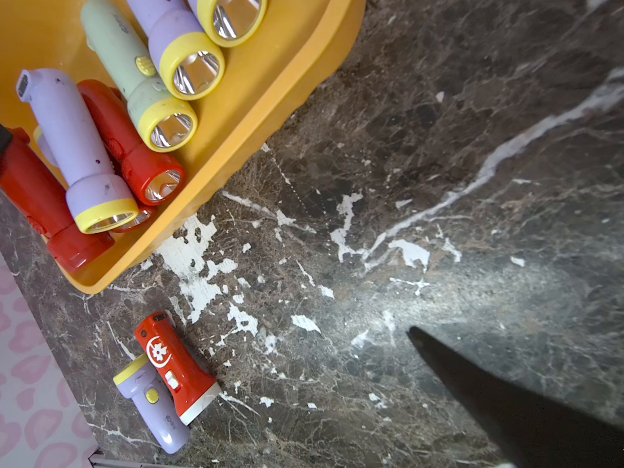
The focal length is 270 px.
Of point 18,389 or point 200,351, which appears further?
point 18,389

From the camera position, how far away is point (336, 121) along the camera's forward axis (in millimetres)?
186

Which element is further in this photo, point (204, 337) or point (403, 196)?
point (204, 337)

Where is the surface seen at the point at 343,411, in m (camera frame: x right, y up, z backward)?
(0.023, -0.131, -0.218)

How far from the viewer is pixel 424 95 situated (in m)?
0.17

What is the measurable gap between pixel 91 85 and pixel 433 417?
29.1cm

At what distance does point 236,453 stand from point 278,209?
23.7 centimetres

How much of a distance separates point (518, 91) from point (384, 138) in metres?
0.07

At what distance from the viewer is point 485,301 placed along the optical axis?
0.17m

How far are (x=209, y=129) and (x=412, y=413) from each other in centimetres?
24.0

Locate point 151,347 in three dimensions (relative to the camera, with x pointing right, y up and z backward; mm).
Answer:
(-163, -107, -257)

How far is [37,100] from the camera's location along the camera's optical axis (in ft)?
0.58

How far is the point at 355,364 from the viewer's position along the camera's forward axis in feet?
0.69

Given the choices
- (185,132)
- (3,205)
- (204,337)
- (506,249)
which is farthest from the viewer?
(3,205)

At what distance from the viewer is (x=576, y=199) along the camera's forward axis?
0.484 feet

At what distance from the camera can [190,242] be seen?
253 mm

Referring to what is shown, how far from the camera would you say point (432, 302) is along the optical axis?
0.18 m
